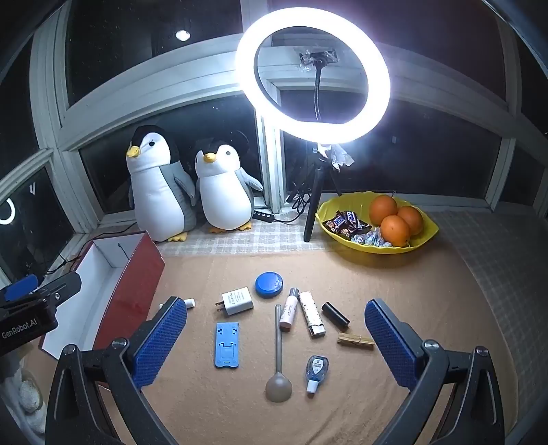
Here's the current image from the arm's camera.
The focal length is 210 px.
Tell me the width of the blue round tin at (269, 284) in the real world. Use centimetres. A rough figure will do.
~5 cm
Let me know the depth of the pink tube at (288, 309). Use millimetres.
~328 mm
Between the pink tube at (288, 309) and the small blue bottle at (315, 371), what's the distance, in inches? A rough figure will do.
~4 in
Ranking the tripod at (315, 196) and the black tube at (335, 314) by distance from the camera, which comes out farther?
The tripod
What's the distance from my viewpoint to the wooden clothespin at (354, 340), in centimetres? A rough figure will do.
~28 cm
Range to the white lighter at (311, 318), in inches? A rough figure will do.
~13 in
